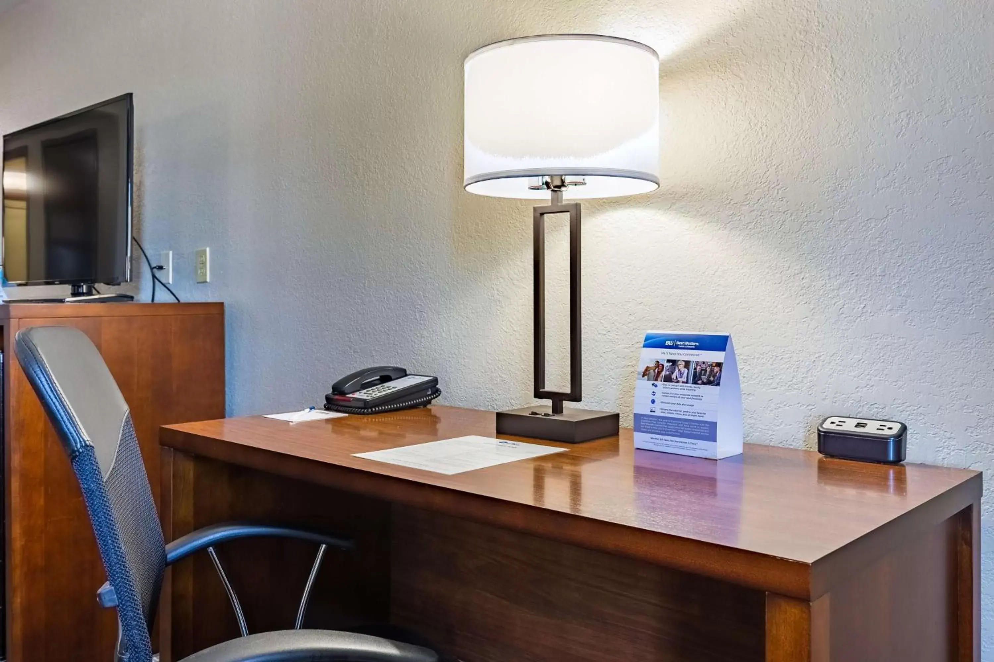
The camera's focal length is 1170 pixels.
Measured along its longest side, the table lamp is about 2.0 ft.
The longest side of the black telephone is approximately 0.7 ft.
The range from the camera to the black telephone is 7.4 ft.
From the image, the width of the blue and white brochure is estimated at 0.5 ft.
At its longest, the chair armrest measures roughly 1.3 ft.
